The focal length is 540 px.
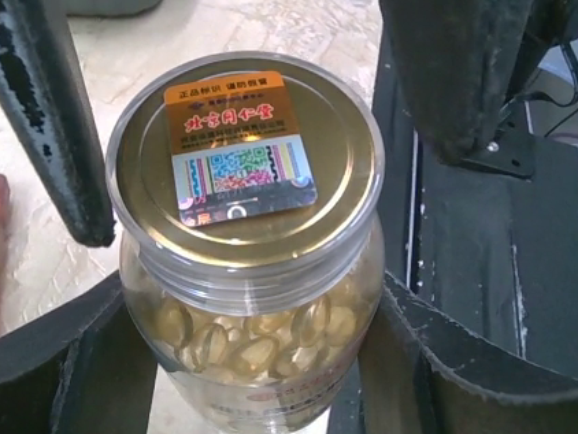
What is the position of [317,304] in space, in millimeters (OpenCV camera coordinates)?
(5, 15, 91)

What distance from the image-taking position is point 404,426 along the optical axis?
87 millimetres

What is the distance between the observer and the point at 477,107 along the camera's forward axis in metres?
0.078

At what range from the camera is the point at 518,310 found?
0.317 meters

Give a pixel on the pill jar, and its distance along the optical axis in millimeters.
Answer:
(243, 244), 69 millimeters

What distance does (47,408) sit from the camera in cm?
7.6

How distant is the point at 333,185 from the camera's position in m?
0.074

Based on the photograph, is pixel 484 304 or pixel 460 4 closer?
pixel 460 4

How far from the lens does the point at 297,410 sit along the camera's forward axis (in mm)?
113

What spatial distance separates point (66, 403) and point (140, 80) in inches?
12.79

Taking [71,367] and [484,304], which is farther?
[484,304]

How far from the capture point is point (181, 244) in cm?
6.8

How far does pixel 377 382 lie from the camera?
109 millimetres

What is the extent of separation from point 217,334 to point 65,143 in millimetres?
42

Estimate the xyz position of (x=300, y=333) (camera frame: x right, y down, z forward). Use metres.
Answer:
(0.002, 0.019, 0.092)

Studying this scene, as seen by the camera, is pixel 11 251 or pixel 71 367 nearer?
pixel 71 367

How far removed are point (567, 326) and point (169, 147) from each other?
0.309 m

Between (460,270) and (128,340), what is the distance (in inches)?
10.18
